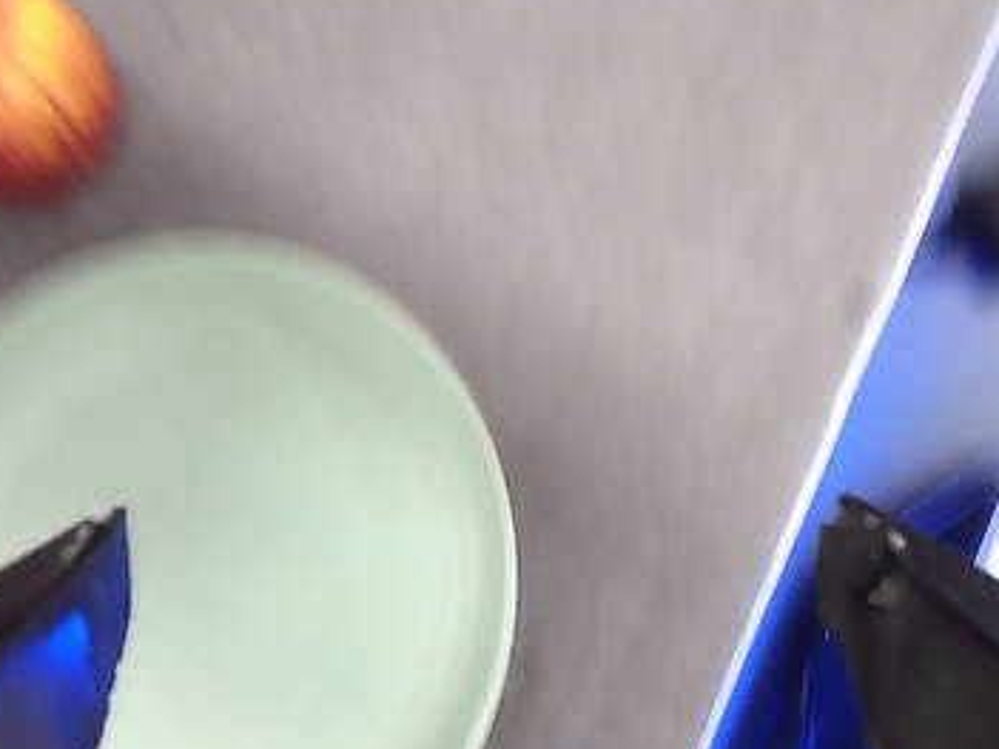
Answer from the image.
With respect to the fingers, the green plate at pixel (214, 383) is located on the left.
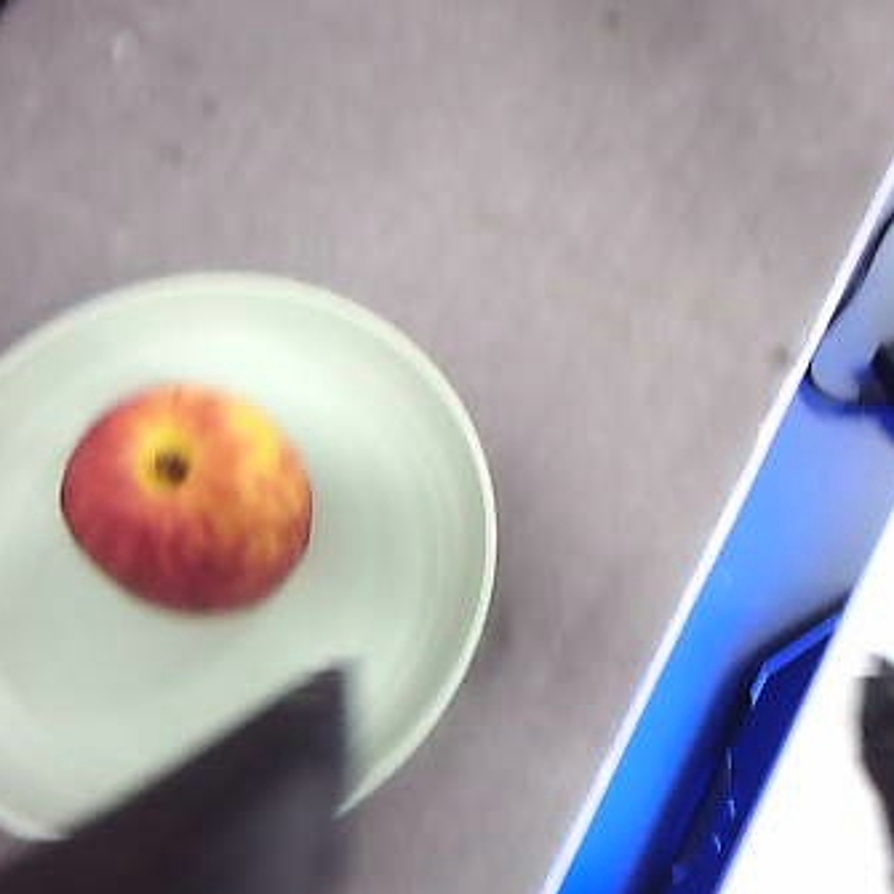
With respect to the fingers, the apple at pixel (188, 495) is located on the left.
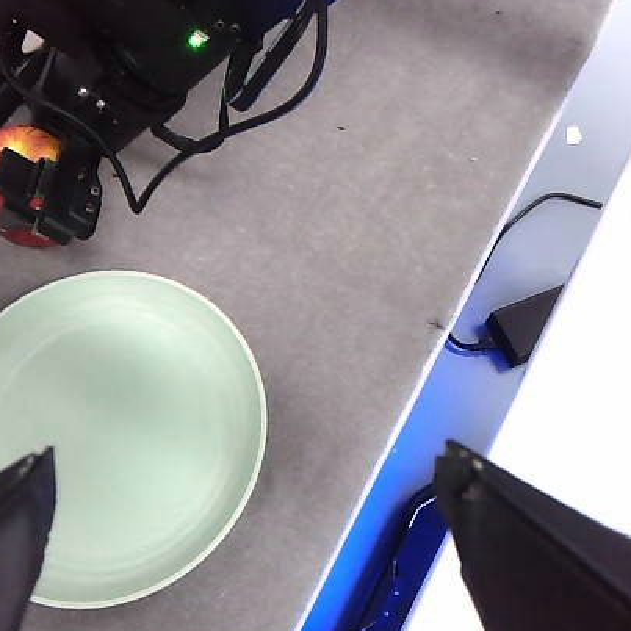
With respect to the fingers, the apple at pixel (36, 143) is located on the left.
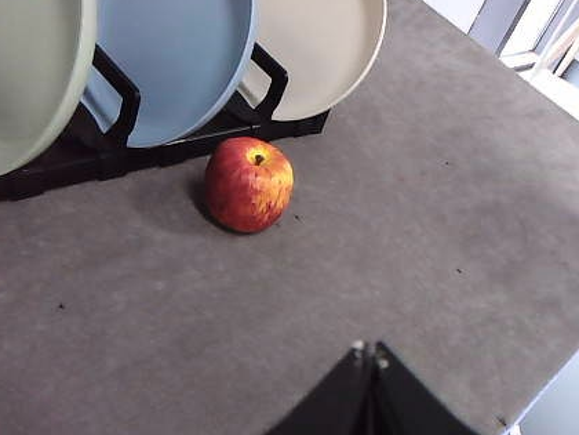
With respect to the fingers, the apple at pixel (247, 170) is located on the left.
